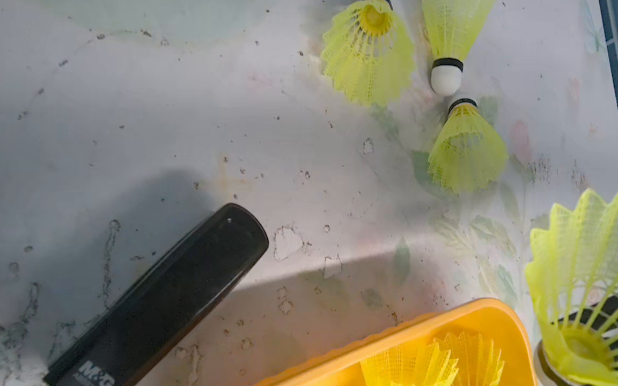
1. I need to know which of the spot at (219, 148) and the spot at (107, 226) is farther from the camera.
spot at (219, 148)
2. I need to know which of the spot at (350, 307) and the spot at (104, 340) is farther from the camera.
spot at (350, 307)
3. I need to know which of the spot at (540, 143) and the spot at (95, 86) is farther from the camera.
spot at (540, 143)
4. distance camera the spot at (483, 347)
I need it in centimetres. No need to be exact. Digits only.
24
